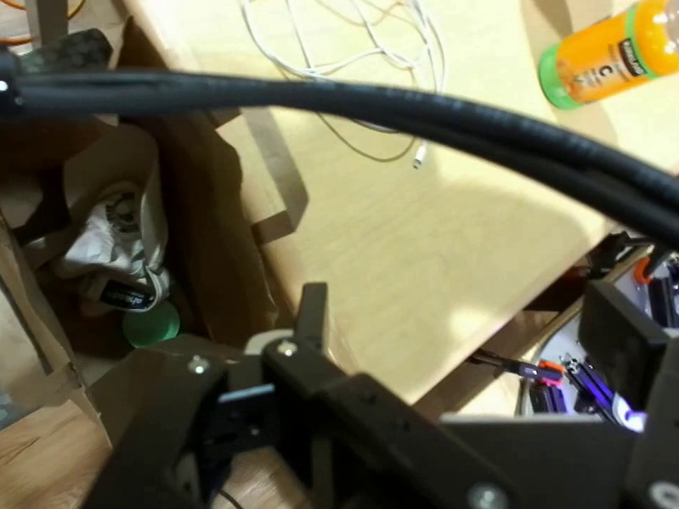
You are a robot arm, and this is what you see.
Measured point to point, the surface at (287, 217) and the surface at (616, 139) are 516 mm apart.
As the crow flies, the surface at (607, 277) to the surface at (409, 194) is 402 mm.
Of the surface at (607, 277) and the surface at (287, 217), the shallower in depth is the surface at (287, 217).
The camera is separated from the surface at (74, 67) by 699 mm.
